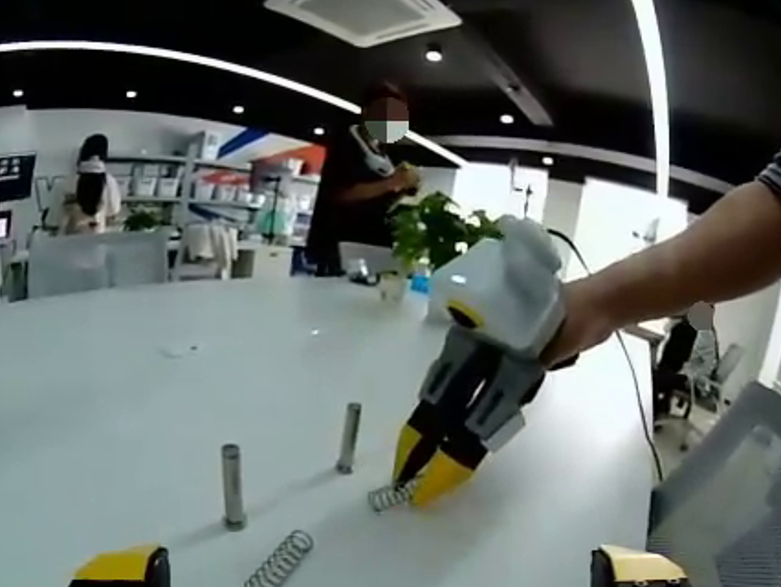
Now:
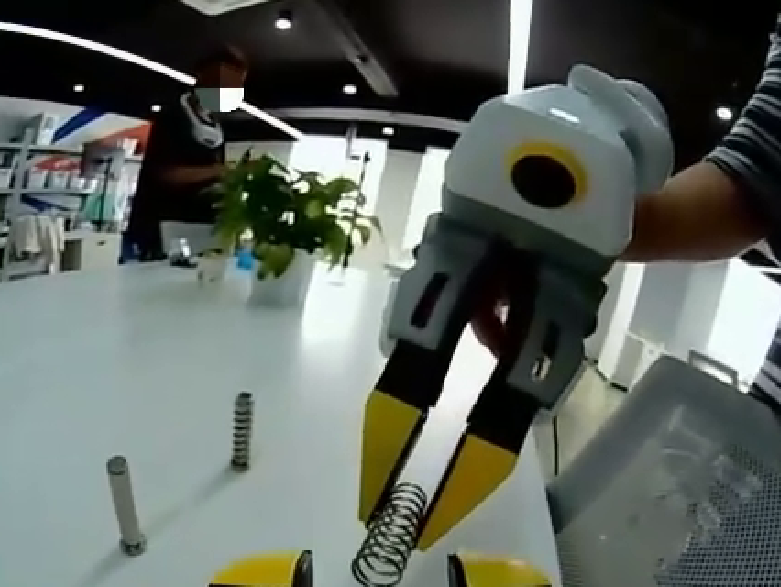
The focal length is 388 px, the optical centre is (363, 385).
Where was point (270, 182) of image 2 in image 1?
[445, 217]
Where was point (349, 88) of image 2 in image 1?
[506, 118]
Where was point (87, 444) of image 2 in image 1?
[303, 406]
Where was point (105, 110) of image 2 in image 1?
[267, 131]
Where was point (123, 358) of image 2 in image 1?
[323, 352]
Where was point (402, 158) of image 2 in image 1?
[563, 189]
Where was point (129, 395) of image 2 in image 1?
[332, 378]
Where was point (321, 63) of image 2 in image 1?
[475, 92]
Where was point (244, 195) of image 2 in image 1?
[421, 226]
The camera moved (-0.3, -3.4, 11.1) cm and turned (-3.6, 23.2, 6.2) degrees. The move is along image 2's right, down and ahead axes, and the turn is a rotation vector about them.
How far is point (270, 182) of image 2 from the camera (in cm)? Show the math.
In image 1: (445, 217)
Lens distortion: too large to triangulate
Estimated depth: about 68.1 cm
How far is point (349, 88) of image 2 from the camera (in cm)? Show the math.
In image 1: (506, 118)
Lens distortion: too large to triangulate
Estimated depth: about 337.2 cm
